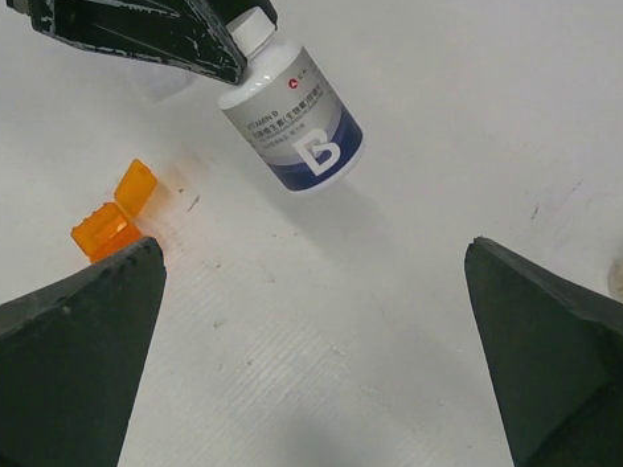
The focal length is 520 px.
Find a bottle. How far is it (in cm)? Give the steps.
Pixel: (285, 107)
Opposite edges: (243, 134), (320, 72)
Span in the image = sqrt((320 - 243)^2 + (134 - 72)^2) = 99 px
True span: about 4.8 cm
Depth = focal length * true span / span in the image = 520 * 4.8 / 99 = 25.2 cm
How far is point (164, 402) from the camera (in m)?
0.350
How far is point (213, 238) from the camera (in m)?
0.397
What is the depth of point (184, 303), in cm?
37.7
